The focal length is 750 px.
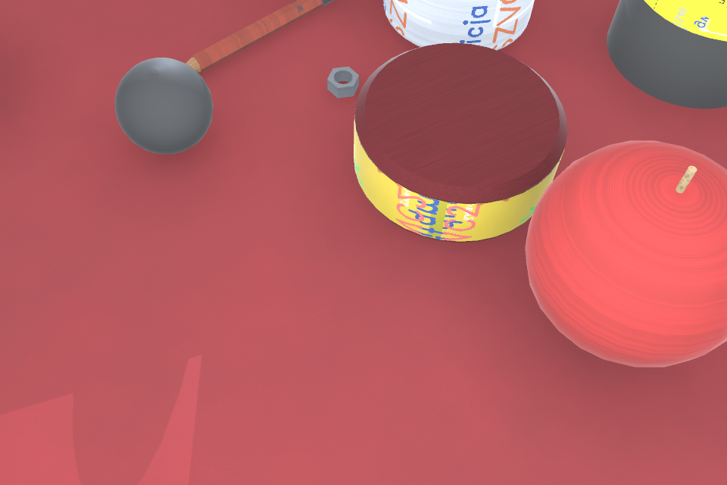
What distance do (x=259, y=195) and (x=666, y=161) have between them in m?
0.160

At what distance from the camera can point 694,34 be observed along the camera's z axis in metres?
0.317

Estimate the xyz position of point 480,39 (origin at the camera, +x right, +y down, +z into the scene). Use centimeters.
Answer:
(5.5, -9.5, 35.0)

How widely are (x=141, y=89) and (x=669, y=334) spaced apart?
21.2 centimetres

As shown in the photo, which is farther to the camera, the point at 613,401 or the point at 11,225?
the point at 11,225

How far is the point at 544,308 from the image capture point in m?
0.258

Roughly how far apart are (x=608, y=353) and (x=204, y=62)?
8.70 inches

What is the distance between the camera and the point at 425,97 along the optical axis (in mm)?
299

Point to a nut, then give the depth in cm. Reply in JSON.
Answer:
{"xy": [343, 76], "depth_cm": 34.9}

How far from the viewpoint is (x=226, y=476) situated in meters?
0.250

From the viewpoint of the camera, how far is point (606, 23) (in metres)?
0.379

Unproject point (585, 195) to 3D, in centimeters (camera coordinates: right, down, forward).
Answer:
(7.1, -1.5, 23.7)

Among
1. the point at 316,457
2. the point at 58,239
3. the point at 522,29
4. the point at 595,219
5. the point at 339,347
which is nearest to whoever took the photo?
the point at 595,219

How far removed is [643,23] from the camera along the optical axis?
1.091ft

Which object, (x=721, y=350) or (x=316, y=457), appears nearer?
(x=316, y=457)

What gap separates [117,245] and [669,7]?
9.82 inches

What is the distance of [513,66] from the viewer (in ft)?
1.017

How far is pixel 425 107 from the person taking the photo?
0.296m
